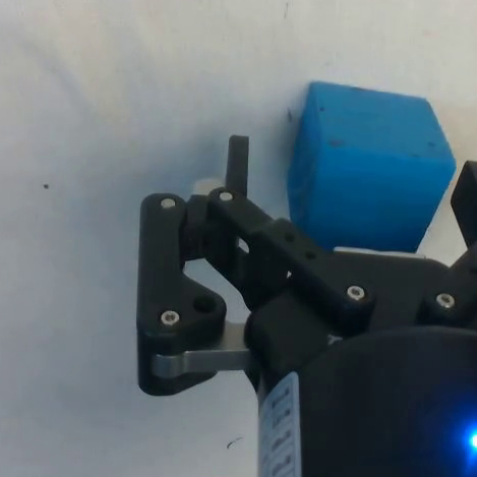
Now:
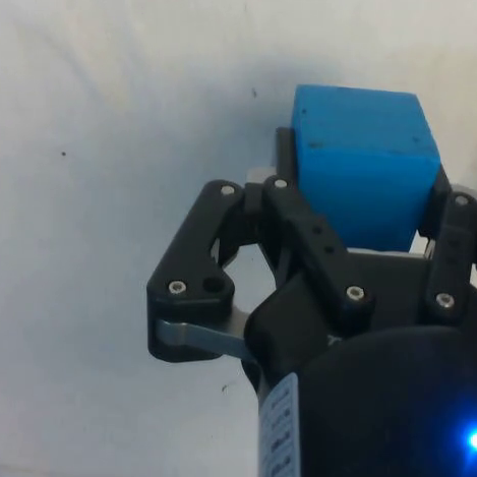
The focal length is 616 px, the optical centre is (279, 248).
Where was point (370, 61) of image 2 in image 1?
[439, 80]
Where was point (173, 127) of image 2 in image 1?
[186, 156]
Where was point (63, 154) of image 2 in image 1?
[46, 186]
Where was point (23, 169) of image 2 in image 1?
out of view
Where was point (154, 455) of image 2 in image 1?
out of view
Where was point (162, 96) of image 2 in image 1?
[174, 118]
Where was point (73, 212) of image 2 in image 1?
[57, 254]
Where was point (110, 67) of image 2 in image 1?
[109, 82]
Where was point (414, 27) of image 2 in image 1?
out of view
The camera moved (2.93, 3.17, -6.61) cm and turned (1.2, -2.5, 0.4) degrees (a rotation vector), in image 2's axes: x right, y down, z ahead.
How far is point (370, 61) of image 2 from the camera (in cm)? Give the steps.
Match in image 1: (439, 80)
Lens distortion: small
With the camera's turn undone = (439, 80) rotated by (-1.2, 2.5, -0.4) degrees = (466, 91)
Parallax in x = 466 - 370 = 96 px
Pixels from centre = 466 - 279 = 187 px
Depth = (focal length * move right - pixels from centre * move ahead) / parallax = (616 * 2.93 - 187 * (-6.61)) / 96 = (1804.88 - (-1236.07)) / 96 = 3040.95 / 96 = 31.7 cm
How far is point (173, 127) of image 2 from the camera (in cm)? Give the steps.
Match in image 1: (186, 156)
Lens distortion: small
With the camera's turn undone = (186, 156) rotated by (-1.2, 2.5, -0.4) degrees = (213, 170)
Parallax in y = 170 - 127 = 43 px
Pixels from centre = 170 - 248 = -78 px
Depth = (focal length * move down - pixels from centre * move ahead) / parallax = (616 * 3.17 - (-78) * (-6.61)) / 43 = (1952.72 - 515.58) / 43 = 1437.14 / 43 = 33.4 cm
